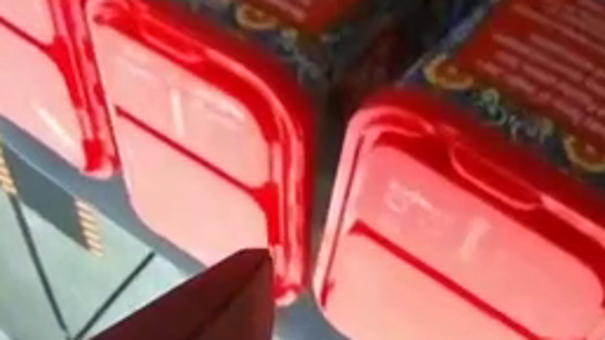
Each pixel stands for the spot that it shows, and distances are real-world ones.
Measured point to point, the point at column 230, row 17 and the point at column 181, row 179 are 0.037 m apart.
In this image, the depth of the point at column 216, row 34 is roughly 0.127 m.
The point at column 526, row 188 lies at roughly 0.100 m from the camera.
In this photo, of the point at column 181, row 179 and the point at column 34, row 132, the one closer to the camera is the point at column 181, row 179.
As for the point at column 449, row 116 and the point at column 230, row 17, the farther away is the point at column 230, row 17.
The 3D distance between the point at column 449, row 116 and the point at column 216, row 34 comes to 0.043 m.
